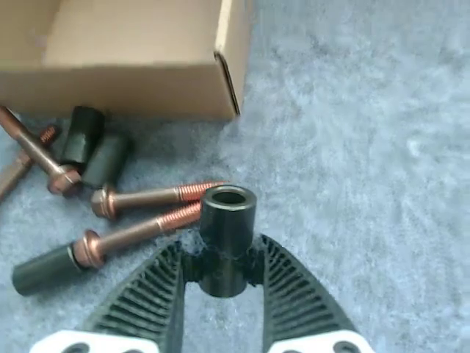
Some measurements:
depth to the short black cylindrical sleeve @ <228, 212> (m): 0.102
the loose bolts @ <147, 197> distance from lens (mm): 180
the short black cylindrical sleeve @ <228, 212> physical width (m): 0.016
